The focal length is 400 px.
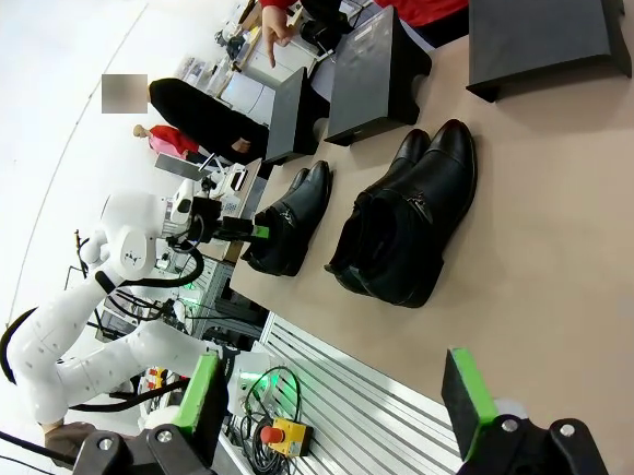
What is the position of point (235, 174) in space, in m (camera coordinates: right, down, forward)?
(-0.476, -0.373, 2.260)

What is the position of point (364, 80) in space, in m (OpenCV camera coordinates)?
(0.089, -0.299, 0.705)

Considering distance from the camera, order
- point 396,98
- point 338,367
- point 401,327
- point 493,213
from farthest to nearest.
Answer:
point 338,367, point 396,98, point 401,327, point 493,213

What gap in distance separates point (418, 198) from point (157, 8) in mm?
5001

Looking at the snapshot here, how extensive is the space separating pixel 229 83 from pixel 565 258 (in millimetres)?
4342

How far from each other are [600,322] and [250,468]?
908 millimetres

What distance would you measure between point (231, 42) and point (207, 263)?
2.783 metres

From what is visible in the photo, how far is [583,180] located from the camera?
34.4cm

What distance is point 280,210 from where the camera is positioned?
84.0 centimetres

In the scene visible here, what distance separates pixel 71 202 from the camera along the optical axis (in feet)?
12.081

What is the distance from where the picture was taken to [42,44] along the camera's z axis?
134.18 inches

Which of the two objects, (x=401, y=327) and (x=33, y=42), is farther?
(x=33, y=42)

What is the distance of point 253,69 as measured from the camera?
12.315 ft

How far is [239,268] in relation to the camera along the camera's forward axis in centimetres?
119.3

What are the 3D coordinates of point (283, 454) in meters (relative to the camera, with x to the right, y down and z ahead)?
(-0.081, 0.518, 0.841)

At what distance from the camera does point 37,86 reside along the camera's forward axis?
3.433m

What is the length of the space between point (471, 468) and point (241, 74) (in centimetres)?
446.2

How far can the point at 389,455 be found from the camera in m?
0.593

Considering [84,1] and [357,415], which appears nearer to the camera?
[357,415]

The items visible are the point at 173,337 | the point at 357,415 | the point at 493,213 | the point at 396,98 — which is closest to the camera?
the point at 493,213

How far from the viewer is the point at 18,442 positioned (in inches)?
16.68

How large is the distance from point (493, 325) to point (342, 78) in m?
0.603

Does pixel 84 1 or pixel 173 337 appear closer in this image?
pixel 173 337
